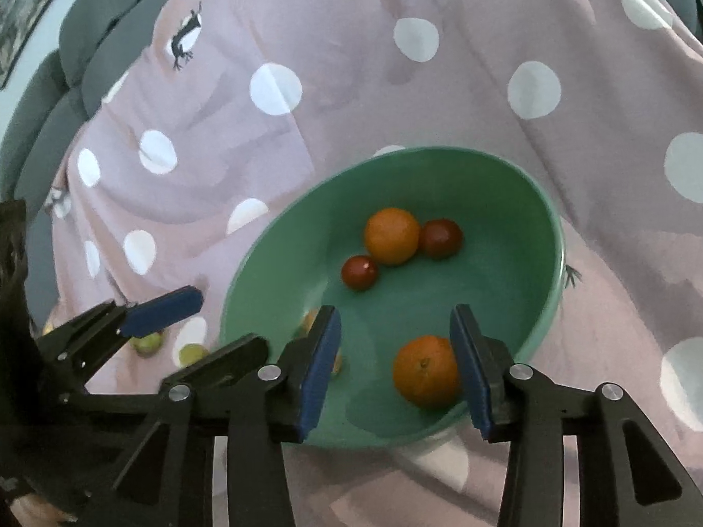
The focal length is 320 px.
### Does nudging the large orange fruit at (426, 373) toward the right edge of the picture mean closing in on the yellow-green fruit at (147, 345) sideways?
No

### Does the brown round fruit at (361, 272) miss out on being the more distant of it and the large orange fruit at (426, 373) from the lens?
No

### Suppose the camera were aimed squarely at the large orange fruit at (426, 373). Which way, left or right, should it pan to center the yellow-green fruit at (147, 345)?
Left

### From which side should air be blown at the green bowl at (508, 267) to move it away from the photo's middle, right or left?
Left

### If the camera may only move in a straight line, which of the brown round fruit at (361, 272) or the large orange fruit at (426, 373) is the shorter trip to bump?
The large orange fruit

